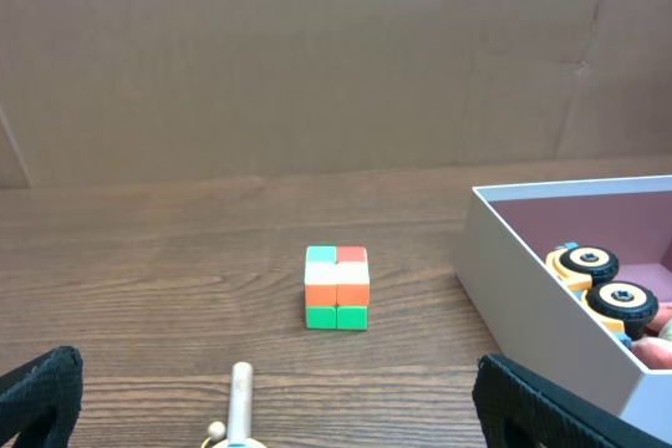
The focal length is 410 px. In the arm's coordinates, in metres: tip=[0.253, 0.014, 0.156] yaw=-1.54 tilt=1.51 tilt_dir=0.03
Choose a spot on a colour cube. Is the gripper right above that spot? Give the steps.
Colour cube: at (336, 265)
Going straight down, the gripper lands: below the picture
Error right in the picture ≈ 0.037 m
Error up in the picture ≈ 0.196 m
Picture right, in the arm's axes = (cos(yaw), sin(yaw)) = (cos(-1.54), sin(-1.54)) = (0.031, -1.000)
Picture up, in the arm's axes = (-sin(yaw), cos(yaw)) = (1.000, 0.031)
Move = error right × picture right + error up × picture up = 0.037 × (0.031, -1.000) + 0.196 × (1.000, 0.031) = (0.197, -0.031) m
Goal = tip + move = (0.253, 0.014) + (0.197, -0.031) = (0.450, -0.017) m
Length of the move = √(0.197² + (-0.031)²) = 0.199 m
Lined up (within 0.02 m)? 0.199 ≥ 0.02, so no
